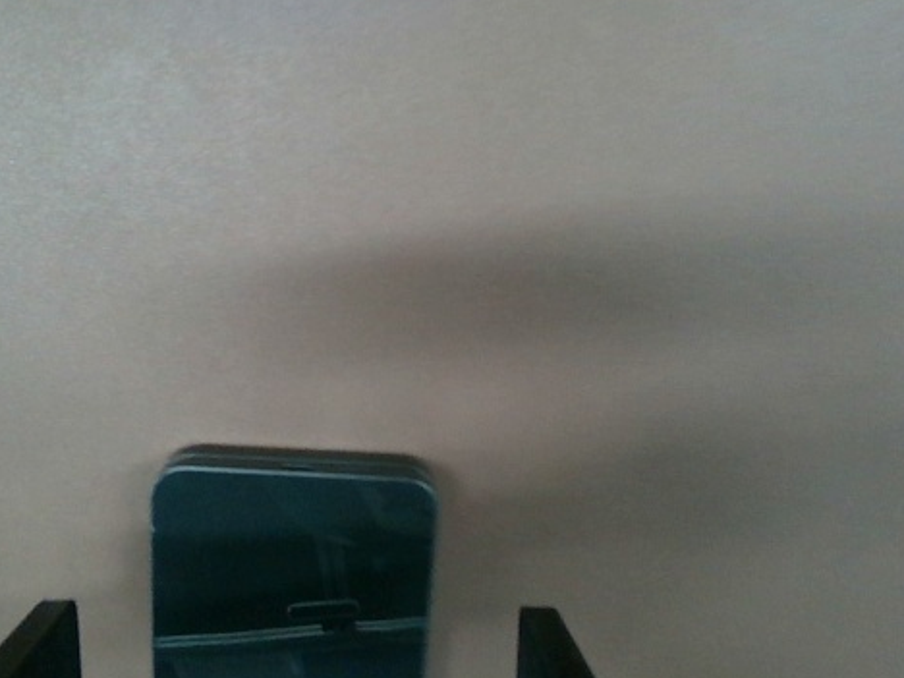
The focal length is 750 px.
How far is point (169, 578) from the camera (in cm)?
18.5
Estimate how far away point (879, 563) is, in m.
0.20
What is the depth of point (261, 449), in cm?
19.3
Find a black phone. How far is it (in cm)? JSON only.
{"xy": [292, 630], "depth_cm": 18.8}
